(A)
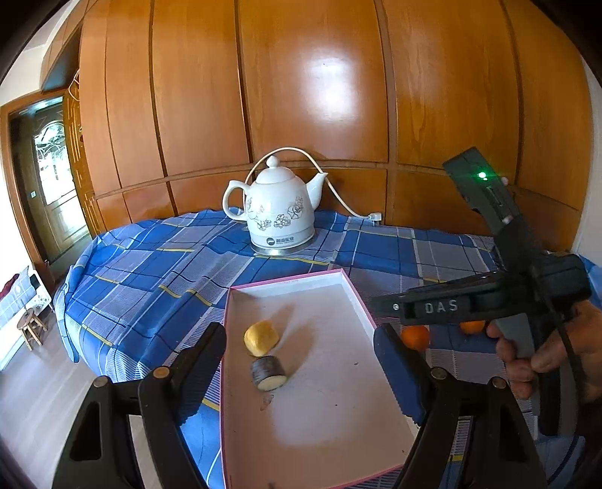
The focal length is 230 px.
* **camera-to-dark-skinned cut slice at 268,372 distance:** 9 inches
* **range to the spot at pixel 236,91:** 20 inches
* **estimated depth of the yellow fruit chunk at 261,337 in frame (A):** 11 inches
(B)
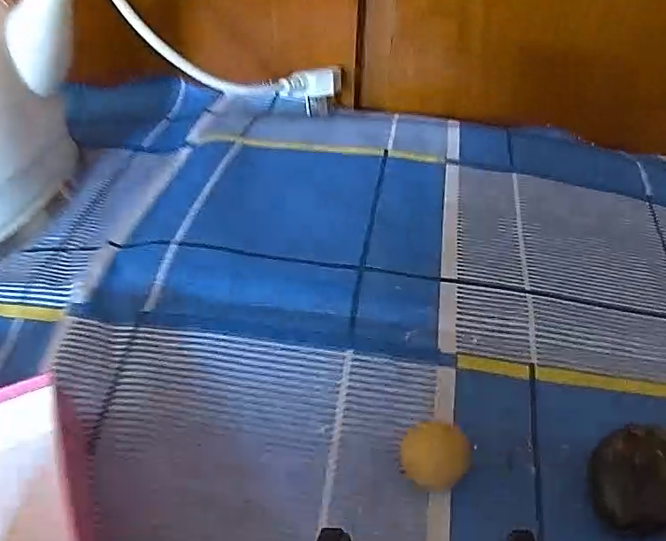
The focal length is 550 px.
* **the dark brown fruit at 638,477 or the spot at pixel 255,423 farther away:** The spot at pixel 255,423
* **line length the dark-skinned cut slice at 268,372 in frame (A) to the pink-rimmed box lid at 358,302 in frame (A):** 6 inches
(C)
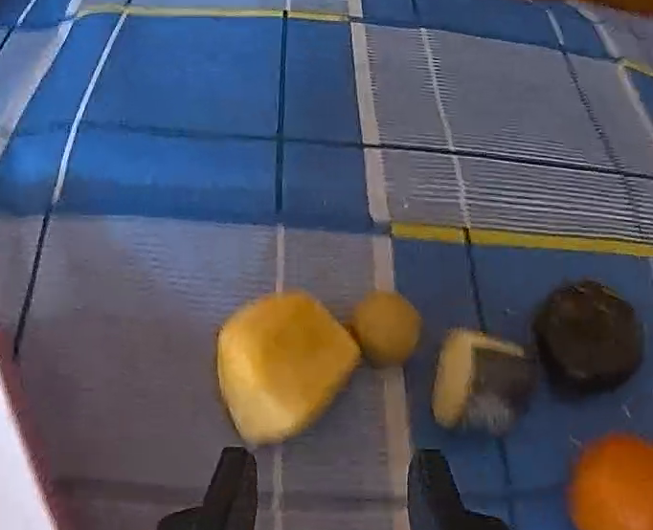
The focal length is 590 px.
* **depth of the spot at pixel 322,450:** 7 inches
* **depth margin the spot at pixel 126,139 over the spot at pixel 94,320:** 2 inches
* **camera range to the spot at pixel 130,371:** 7 inches
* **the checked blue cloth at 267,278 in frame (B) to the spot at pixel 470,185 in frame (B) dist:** 5 inches
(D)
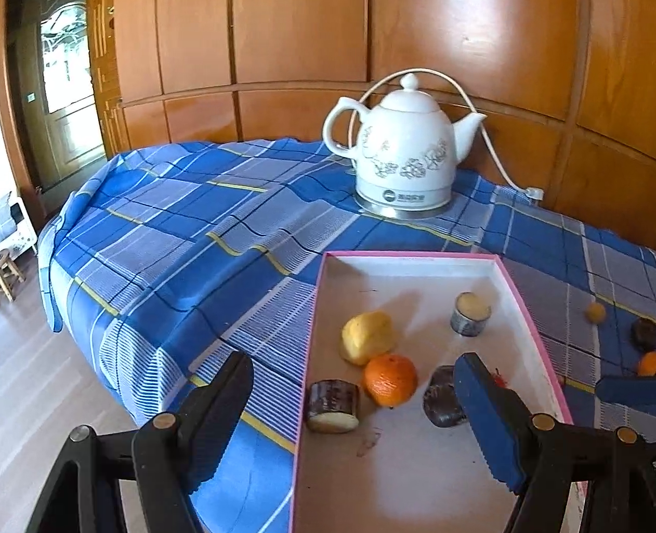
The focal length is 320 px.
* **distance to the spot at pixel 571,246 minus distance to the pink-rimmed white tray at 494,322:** 4 inches
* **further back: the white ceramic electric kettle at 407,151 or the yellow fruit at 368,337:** The white ceramic electric kettle
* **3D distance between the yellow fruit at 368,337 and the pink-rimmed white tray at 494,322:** 5 inches
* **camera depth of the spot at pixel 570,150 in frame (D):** 16 inches
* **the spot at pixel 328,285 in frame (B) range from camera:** 10 inches
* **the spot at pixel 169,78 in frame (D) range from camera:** 32 inches
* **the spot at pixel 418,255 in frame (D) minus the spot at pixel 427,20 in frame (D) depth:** -4 inches
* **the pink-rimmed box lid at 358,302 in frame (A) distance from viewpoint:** 12 inches
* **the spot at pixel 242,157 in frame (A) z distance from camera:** 24 inches
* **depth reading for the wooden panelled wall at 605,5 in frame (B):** 12 inches
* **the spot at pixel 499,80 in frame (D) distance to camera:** 16 inches
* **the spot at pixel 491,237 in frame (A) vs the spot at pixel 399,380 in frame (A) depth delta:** 16 inches
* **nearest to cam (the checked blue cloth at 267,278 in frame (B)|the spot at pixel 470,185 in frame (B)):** The checked blue cloth at 267,278 in frame (B)
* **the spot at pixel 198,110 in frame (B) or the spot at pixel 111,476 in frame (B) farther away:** The spot at pixel 198,110 in frame (B)
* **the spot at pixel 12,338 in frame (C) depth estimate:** 7 inches
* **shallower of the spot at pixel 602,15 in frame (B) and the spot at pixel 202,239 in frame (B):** The spot at pixel 202,239 in frame (B)
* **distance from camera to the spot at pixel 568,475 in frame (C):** 7 inches
